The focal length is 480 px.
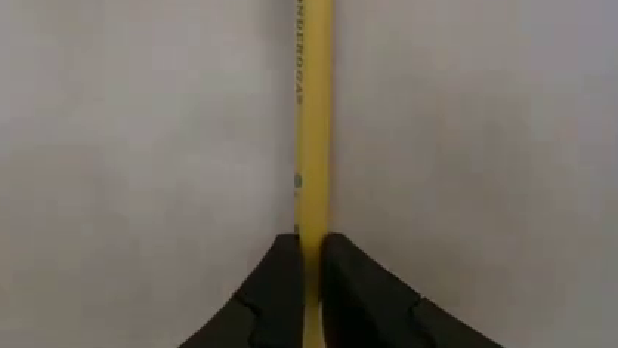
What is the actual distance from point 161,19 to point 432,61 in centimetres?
6.6

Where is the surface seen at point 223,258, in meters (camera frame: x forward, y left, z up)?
(0.117, 0.021, -0.021)

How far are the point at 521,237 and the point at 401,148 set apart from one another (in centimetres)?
3.3

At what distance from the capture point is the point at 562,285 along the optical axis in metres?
0.113

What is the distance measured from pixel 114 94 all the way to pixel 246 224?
1.86 inches

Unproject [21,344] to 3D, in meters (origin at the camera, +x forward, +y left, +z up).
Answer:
(0.121, 0.078, -0.047)

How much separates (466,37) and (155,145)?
0.077m

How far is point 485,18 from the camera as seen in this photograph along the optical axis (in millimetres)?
111

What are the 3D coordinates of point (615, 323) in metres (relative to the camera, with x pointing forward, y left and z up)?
(0.112, -0.067, -0.033)

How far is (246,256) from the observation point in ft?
0.383

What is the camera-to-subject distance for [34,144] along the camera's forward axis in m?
0.119

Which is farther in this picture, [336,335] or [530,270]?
[530,270]

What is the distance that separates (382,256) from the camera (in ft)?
0.377

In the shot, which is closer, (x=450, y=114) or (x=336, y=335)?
(x=336, y=335)

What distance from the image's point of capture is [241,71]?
0.115 m

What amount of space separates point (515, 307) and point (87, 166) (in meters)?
0.108

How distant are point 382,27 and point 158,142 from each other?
6.0cm

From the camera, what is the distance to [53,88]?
118 mm

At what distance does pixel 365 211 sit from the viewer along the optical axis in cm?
11.5

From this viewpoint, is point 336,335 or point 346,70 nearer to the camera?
point 336,335

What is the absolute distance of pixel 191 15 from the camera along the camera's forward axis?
11.5 centimetres
